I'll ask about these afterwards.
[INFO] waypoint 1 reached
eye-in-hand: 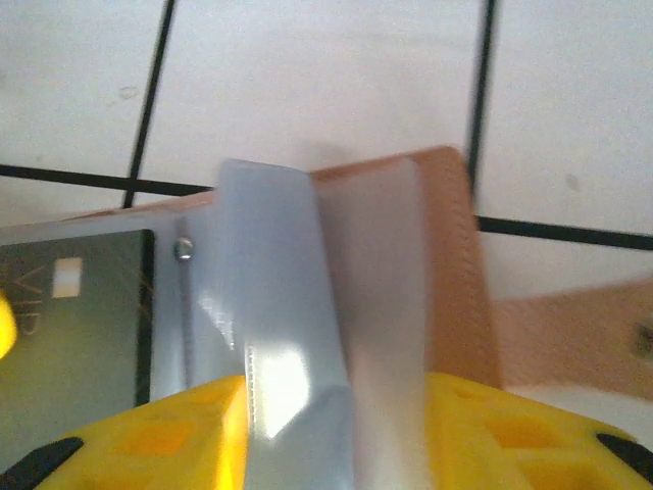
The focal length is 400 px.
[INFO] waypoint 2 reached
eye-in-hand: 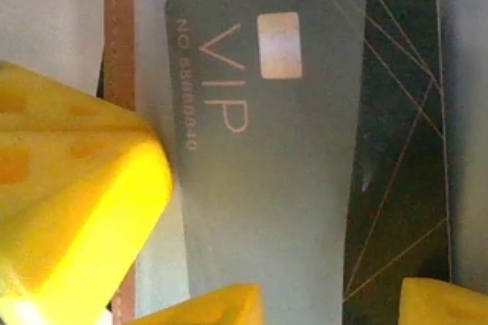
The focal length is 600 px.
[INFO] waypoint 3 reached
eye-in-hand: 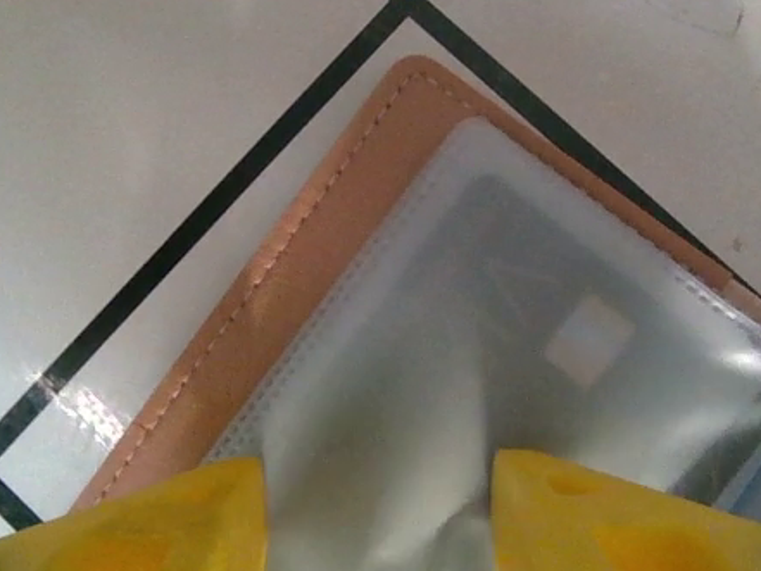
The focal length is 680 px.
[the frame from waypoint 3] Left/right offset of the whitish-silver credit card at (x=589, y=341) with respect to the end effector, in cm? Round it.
3 centimeters to the right.

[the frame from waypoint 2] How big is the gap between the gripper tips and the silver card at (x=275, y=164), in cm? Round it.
3 centimeters.

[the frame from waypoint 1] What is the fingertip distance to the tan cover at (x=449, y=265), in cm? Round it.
4 centimeters.

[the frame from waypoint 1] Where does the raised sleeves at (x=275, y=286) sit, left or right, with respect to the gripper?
Left.

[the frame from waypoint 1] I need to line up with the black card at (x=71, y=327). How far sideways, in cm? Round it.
7 centimeters to the left.

